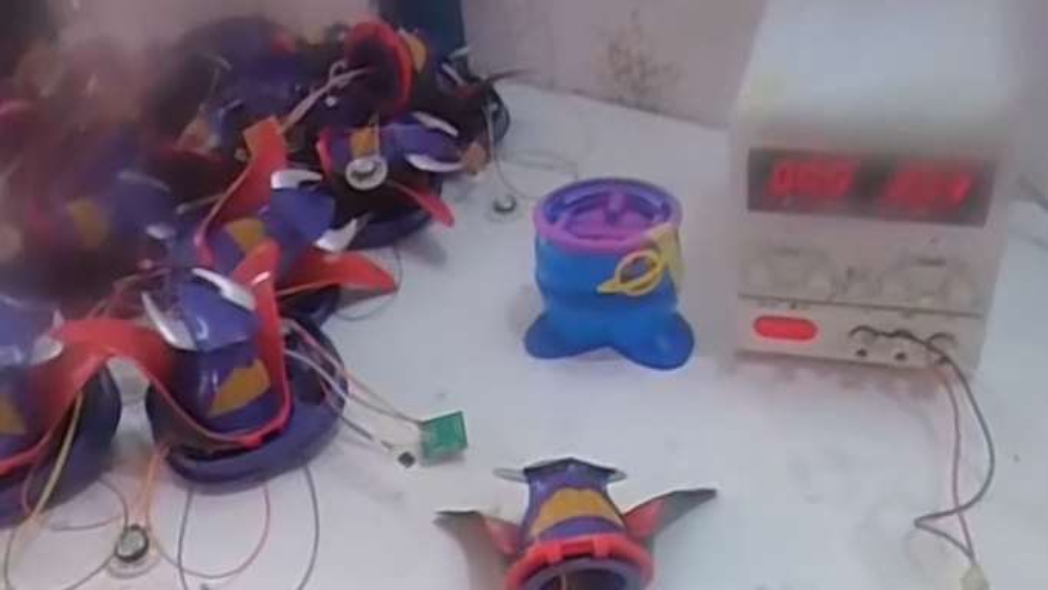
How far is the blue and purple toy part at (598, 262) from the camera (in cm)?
58.5
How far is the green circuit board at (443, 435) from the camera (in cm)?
53.4
